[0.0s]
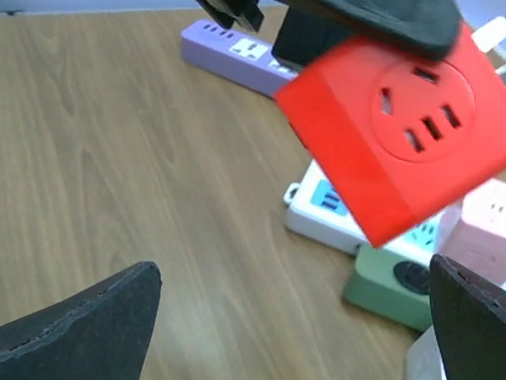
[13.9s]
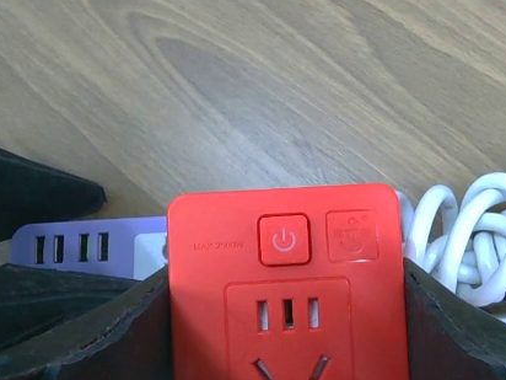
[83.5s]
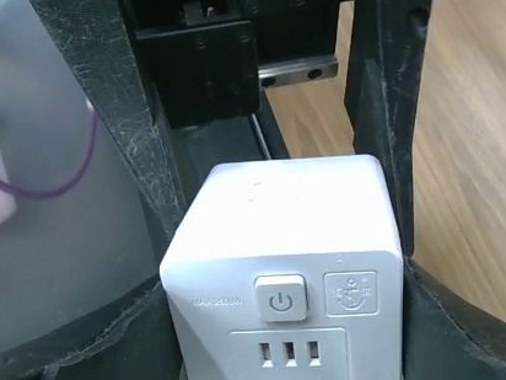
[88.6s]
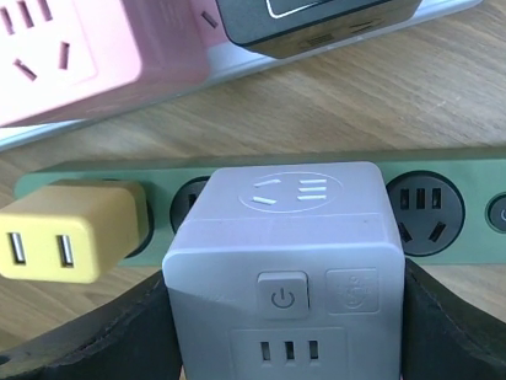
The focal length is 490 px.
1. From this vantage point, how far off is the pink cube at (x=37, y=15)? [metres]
0.148 m.
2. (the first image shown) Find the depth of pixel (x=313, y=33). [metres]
0.209 m.
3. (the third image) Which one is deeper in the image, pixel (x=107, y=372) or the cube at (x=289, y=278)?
The cube at (x=289, y=278).
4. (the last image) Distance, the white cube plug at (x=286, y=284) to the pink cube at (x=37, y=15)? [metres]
0.106 m.
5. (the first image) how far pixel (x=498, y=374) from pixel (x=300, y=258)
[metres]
0.316 m.
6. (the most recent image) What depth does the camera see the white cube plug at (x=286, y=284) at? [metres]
0.114 m.
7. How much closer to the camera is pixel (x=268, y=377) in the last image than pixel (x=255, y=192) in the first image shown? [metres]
0.323 m.
